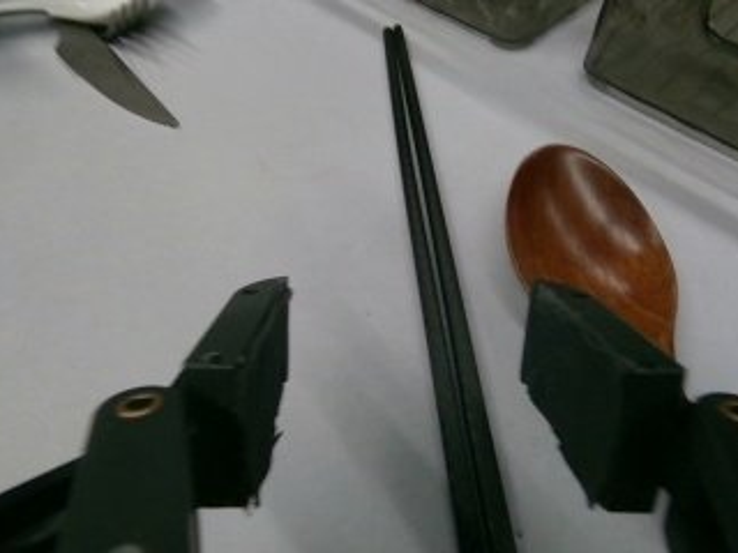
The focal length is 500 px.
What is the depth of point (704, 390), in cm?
12.6
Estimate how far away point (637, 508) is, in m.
0.070
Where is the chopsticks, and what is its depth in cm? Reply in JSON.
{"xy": [432, 266], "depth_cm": 15.3}
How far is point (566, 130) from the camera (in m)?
0.180
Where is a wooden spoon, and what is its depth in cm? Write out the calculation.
Location: (589, 226)
Opposite edges: (507, 195), (675, 276)
Size in the image = √((675 - 507)² + (276 - 195)²) = 187 px
Actual size ≈ 4.9 cm
Depth = focal length × actual size / size in the image = 500 × 4.9 / 187 = 13.1 cm
